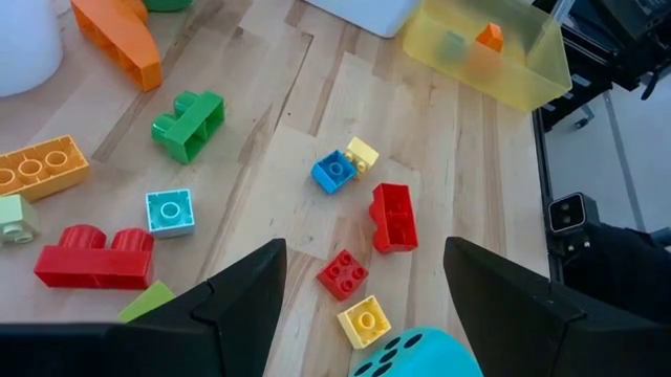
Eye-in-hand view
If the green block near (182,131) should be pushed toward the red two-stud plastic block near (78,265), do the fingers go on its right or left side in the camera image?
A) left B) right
B)
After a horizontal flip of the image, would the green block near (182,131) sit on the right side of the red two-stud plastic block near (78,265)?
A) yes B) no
B)
